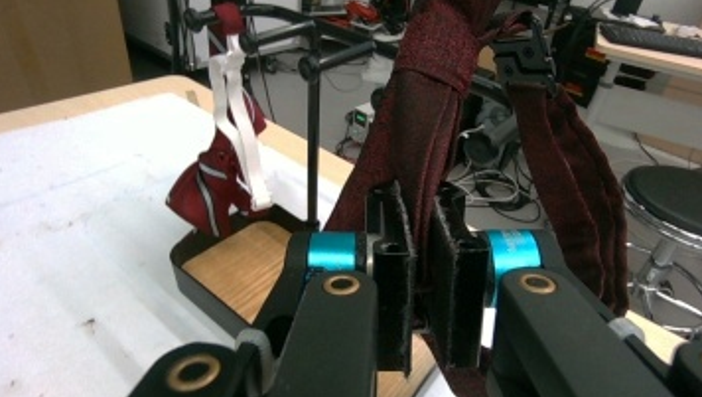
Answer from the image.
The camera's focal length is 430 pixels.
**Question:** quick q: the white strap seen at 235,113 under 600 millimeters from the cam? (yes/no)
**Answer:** yes

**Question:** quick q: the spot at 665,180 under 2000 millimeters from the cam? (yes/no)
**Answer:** yes

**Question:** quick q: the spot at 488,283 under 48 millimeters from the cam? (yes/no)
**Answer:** no

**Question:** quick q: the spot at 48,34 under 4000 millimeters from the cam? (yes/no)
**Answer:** yes

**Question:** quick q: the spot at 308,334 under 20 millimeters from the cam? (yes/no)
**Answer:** no

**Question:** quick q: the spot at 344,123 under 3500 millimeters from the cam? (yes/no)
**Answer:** yes

